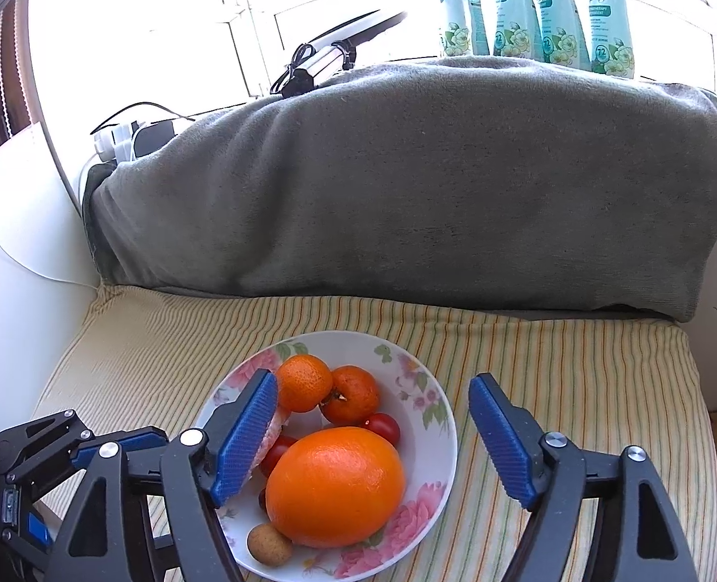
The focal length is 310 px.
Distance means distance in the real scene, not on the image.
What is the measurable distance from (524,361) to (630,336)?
99 mm

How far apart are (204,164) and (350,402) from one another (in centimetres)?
21.6

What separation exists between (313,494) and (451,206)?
188 millimetres

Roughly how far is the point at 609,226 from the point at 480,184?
0.322 feet

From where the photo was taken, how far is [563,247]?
181mm

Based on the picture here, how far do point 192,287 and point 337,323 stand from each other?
0.751 ft

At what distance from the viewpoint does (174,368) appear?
0.285 meters

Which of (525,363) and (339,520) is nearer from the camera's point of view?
(339,520)

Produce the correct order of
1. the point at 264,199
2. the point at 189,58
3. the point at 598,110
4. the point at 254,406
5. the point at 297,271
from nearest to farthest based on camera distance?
the point at 254,406 → the point at 598,110 → the point at 264,199 → the point at 297,271 → the point at 189,58

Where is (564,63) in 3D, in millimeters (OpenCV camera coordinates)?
(224, -255, 214)

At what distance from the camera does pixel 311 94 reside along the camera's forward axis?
0.599ft

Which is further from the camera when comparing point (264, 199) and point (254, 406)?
point (264, 199)

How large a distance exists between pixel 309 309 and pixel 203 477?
0.227 m

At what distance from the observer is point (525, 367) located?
19.4 centimetres

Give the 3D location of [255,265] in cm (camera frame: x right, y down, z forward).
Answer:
(-10.3, -2.5, 30.0)

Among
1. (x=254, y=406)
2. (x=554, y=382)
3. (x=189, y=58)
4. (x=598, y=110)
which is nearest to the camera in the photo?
(x=254, y=406)

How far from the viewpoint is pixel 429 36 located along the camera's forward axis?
68.0cm

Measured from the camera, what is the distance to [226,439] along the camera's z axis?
0.074 metres

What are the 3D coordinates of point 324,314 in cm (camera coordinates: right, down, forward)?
(-3.1, 2.1, 27.7)

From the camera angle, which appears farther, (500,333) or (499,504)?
(500,333)

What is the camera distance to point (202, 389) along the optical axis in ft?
0.834

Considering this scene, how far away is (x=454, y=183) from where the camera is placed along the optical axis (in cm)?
18.7

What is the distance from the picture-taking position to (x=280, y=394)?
168mm
